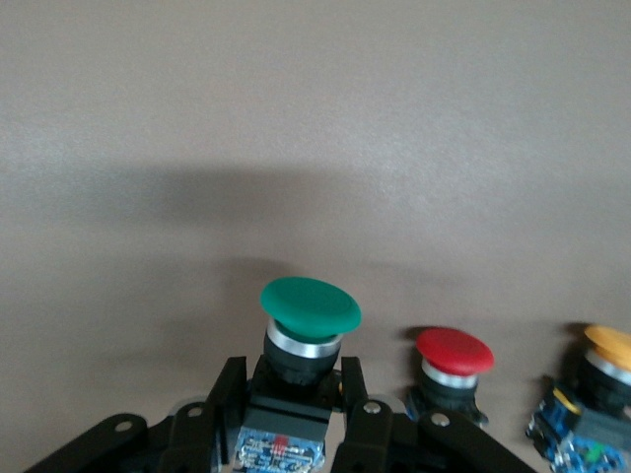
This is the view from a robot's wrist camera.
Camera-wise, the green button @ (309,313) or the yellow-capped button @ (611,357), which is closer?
green button

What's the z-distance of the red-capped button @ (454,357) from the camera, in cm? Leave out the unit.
19.0

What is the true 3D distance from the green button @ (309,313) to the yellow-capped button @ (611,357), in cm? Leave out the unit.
16.5

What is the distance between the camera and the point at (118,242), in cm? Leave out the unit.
20.6

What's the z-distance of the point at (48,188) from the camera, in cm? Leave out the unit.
20.2

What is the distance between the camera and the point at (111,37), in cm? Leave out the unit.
18.9

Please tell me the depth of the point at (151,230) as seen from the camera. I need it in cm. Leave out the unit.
20.5

